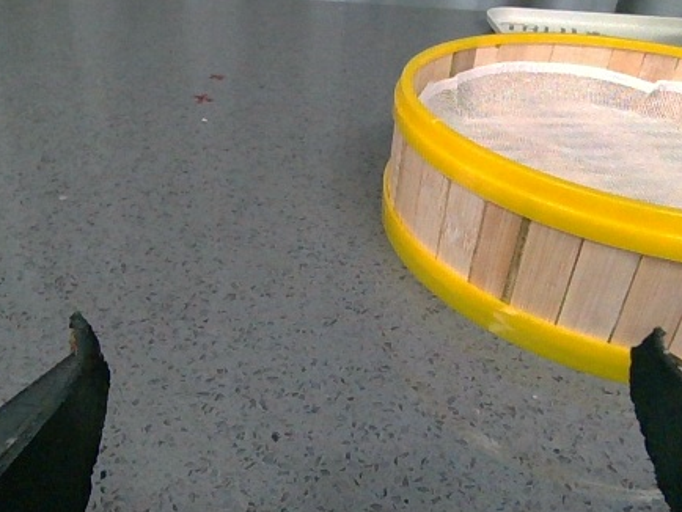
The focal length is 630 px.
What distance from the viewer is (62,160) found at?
0.336m

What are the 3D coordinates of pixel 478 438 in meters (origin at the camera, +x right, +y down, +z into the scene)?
(0.042, 0.056, 0.198)

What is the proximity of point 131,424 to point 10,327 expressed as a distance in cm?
6.9

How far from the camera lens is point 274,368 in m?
0.215

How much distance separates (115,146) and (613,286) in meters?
0.274

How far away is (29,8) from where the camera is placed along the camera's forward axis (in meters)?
0.629

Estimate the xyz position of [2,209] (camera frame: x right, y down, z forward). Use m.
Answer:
(-0.162, -0.022, 0.289)

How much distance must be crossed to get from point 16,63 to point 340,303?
0.375m

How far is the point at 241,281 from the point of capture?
25.5 centimetres

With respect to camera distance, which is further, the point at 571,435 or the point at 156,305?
the point at 156,305

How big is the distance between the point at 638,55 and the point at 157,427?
0.331m

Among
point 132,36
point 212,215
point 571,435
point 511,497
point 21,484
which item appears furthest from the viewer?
point 132,36

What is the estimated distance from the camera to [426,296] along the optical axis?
0.257 m

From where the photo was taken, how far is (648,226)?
0.634ft

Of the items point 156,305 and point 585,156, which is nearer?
point 156,305

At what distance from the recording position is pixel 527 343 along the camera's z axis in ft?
0.760

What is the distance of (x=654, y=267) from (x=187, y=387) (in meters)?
0.153

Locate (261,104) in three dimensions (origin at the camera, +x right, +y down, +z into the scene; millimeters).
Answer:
(-55, -104, 426)

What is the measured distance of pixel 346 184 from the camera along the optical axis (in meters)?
0.336

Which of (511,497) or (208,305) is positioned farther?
(208,305)

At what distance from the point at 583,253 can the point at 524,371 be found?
4.7 centimetres

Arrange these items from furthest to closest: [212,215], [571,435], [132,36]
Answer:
[132,36] → [212,215] → [571,435]

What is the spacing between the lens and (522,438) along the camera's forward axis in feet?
0.654
